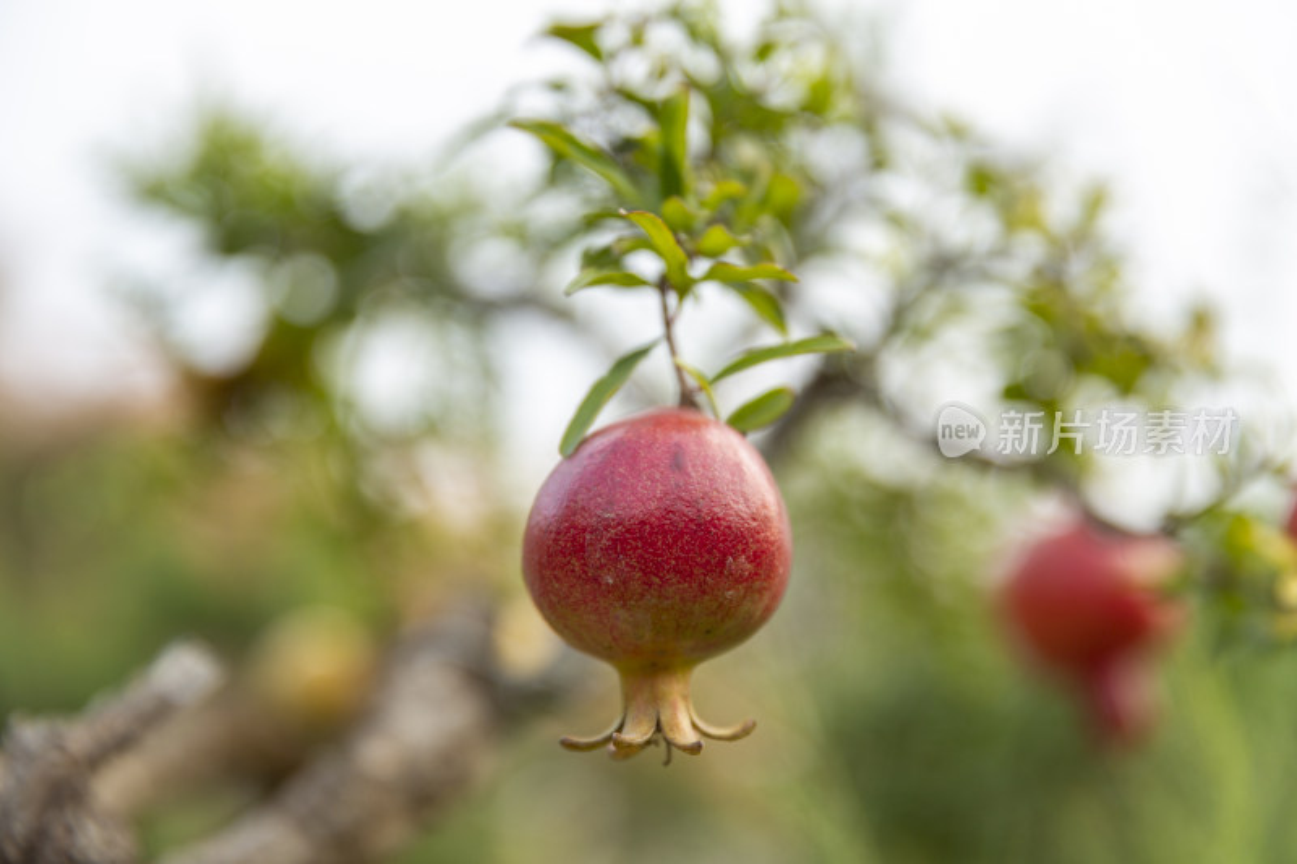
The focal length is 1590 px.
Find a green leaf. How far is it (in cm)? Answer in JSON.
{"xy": [785, 350], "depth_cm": 41.5}
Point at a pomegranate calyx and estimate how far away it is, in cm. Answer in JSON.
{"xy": [657, 717], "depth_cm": 39.2}
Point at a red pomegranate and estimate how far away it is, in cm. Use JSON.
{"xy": [659, 564], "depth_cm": 37.8}
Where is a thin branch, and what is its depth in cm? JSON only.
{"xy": [672, 347], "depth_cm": 40.9}
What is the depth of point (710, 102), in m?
0.483
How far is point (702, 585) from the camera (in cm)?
38.1
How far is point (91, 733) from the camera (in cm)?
55.3
